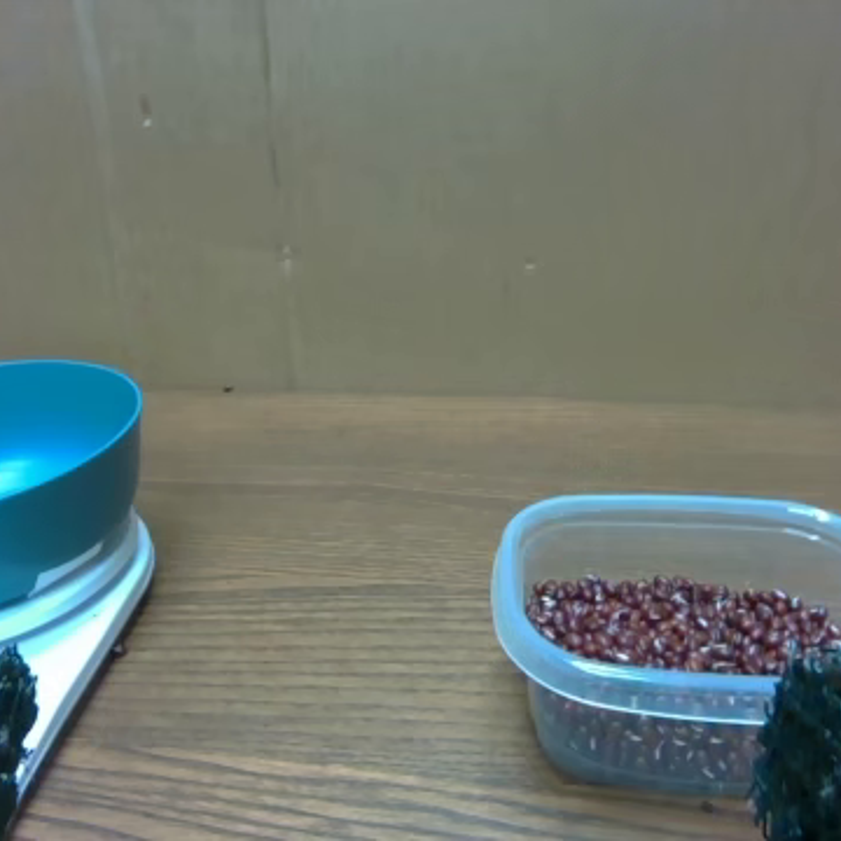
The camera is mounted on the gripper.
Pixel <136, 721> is 0.0 cm above the tabletop.
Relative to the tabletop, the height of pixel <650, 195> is 16.1 cm.
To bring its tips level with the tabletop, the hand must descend 18.5 cm.
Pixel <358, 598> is 0.0 cm above the tabletop.
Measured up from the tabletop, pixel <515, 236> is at 13.1 cm.
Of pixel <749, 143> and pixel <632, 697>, pixel <632, 697> is lower.
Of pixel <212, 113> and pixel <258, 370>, pixel <212, 113> is higher.
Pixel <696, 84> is 23.5 cm above the tabletop.
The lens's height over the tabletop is 25.8 cm.
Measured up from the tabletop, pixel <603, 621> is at 4.2 cm.
